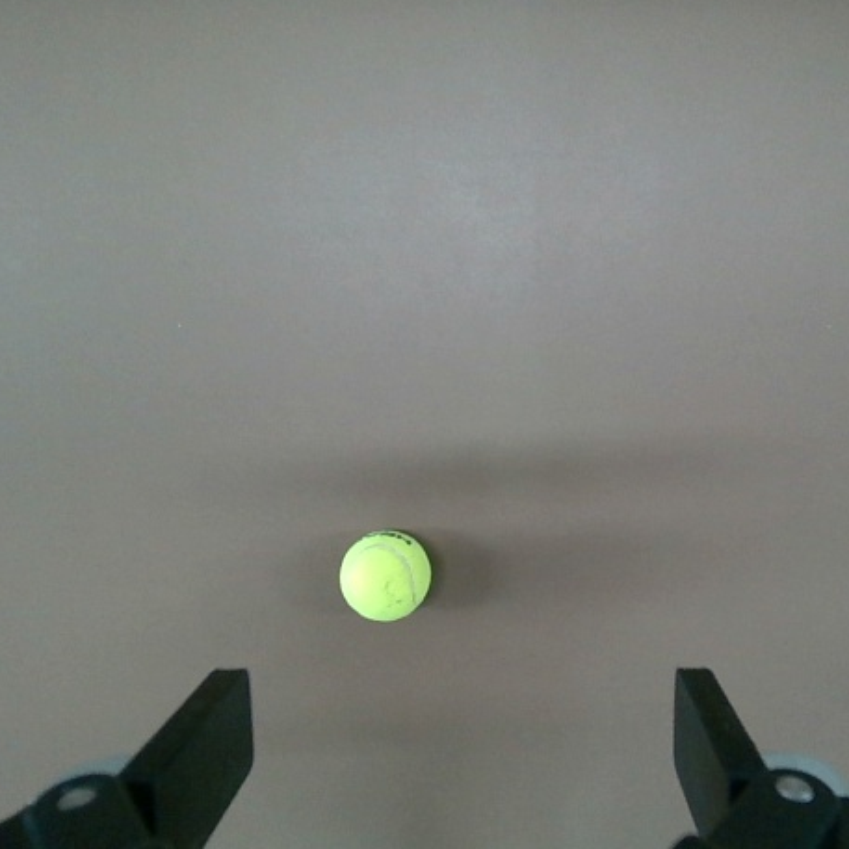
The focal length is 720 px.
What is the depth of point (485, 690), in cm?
58.5
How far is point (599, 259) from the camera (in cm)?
53.4
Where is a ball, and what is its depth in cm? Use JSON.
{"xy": [383, 574], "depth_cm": 50.0}
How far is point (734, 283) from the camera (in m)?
0.538
